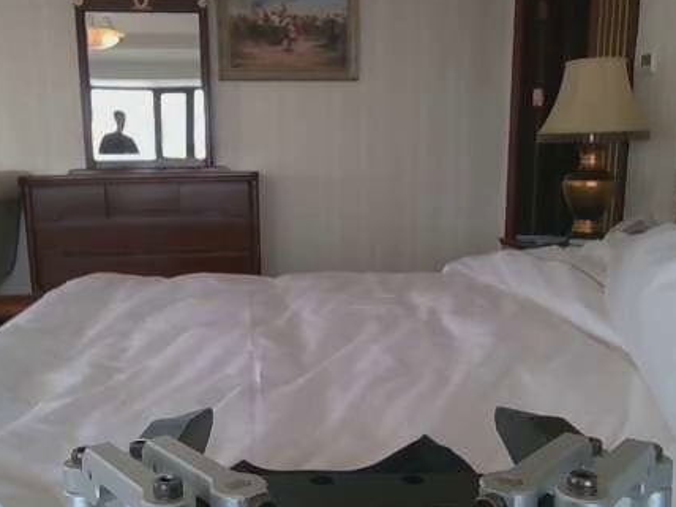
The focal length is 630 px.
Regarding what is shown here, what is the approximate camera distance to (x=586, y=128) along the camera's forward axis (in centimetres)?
247.1

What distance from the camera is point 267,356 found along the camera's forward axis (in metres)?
0.997

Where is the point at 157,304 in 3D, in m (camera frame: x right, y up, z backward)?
(-0.397, -0.112, -1.354)

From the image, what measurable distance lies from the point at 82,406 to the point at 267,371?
265 mm

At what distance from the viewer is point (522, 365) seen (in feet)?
3.115

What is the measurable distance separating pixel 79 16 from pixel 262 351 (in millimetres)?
2966

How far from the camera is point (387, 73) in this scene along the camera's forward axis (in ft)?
12.127

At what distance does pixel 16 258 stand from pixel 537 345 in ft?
10.035

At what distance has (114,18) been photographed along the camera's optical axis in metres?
3.340

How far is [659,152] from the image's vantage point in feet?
8.288

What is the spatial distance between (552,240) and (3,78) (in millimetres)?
2907

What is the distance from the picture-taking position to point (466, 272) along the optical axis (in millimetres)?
1769

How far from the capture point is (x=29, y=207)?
299.9cm

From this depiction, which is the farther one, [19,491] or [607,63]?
[607,63]

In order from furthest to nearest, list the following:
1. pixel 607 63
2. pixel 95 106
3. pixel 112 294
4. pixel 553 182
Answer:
pixel 553 182
pixel 95 106
pixel 607 63
pixel 112 294

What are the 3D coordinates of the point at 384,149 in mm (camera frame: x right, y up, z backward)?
(276, 619, -3756)

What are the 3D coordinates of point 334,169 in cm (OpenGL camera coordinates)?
(-2.5, 49.3, -372.0)

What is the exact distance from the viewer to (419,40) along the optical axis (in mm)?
3700

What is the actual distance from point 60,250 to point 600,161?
2.520 meters

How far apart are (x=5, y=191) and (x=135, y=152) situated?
2.545ft

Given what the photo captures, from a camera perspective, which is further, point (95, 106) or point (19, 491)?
point (95, 106)

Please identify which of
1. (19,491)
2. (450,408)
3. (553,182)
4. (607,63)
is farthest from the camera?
(553,182)

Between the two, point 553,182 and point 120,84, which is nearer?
point 120,84
